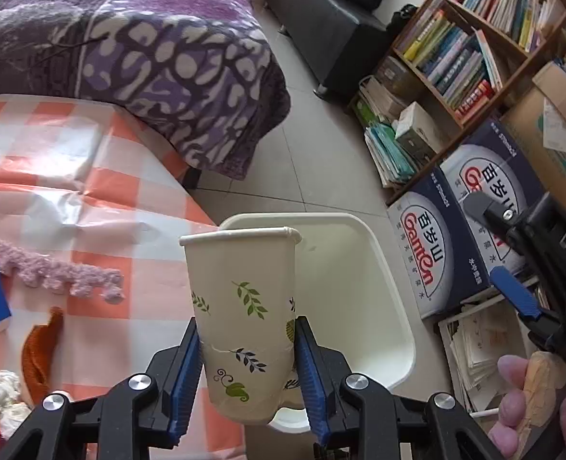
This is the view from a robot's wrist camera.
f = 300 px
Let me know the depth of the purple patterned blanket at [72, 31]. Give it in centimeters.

26.2

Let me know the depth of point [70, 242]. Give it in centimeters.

20.5

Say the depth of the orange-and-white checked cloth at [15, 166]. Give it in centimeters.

20.6

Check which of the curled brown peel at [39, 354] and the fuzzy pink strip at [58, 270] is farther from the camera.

fuzzy pink strip

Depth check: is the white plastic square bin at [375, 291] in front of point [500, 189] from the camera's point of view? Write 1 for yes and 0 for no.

1

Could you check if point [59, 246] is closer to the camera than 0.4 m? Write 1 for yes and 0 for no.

1

